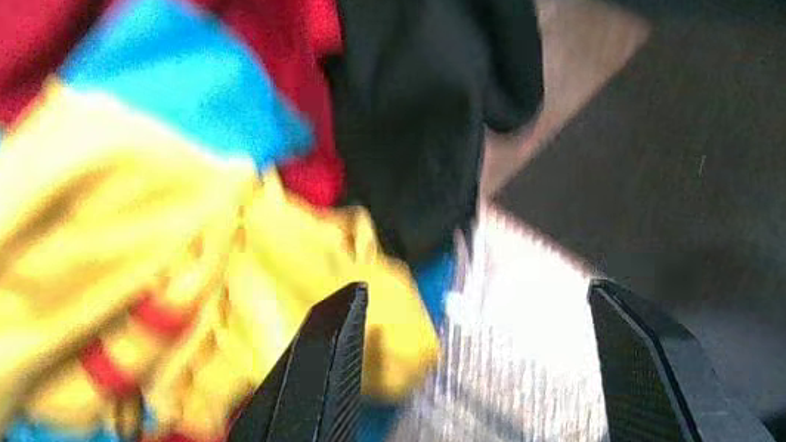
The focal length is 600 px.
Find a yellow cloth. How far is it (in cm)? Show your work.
Location: (95, 210)
Endpoints: (164, 127), (194, 436)
Apparent size = sqrt((194 - 164)^2 + (436 - 127)^2) = 310 px
Actual size: about 7.8 cm
Distance from the camera = focal length * actual size / apparent size = 600 * 7.8 / 310 = 15.1 cm
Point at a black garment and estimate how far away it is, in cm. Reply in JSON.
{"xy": [439, 62], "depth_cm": 16.5}
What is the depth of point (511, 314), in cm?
43.2
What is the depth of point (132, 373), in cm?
14.0
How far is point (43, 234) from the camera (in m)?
0.134
